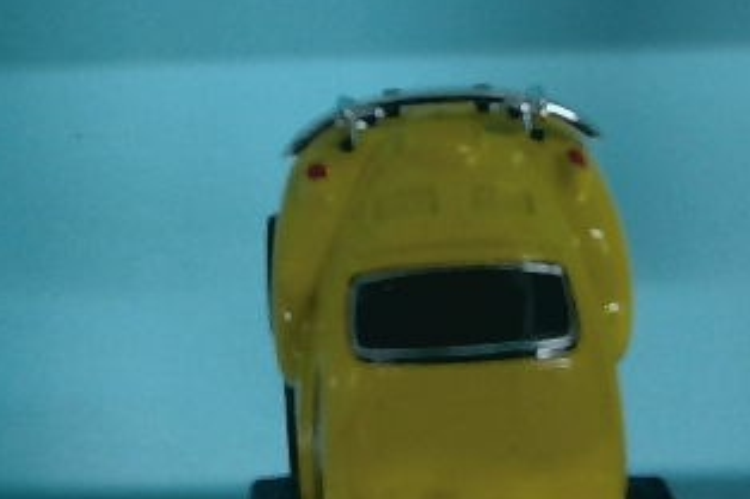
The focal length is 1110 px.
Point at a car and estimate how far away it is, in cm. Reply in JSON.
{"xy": [447, 239], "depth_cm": 12.9}
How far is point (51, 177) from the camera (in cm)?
22.3
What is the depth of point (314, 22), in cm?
22.0
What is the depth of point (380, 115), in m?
0.15
